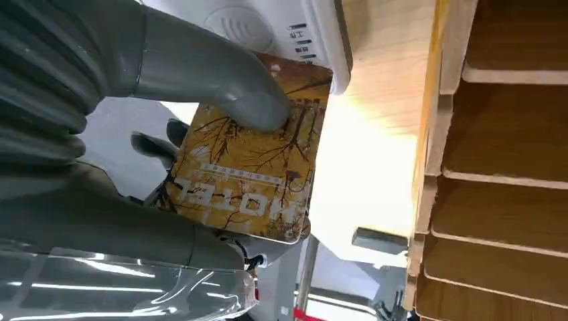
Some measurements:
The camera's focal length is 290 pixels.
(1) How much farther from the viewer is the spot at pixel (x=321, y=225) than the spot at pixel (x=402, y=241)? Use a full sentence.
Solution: From the camera, the spot at pixel (x=321, y=225) is more distant than the spot at pixel (x=402, y=241) by 6.0 cm.
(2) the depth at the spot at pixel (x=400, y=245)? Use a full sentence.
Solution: The distance between the lens and the spot at pixel (x=400, y=245) is 39.0 cm.
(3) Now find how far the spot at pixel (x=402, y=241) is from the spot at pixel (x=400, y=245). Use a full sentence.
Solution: The actual distance between the spot at pixel (x=400, y=245) and the spot at pixel (x=402, y=241) is close to 0.6 cm.
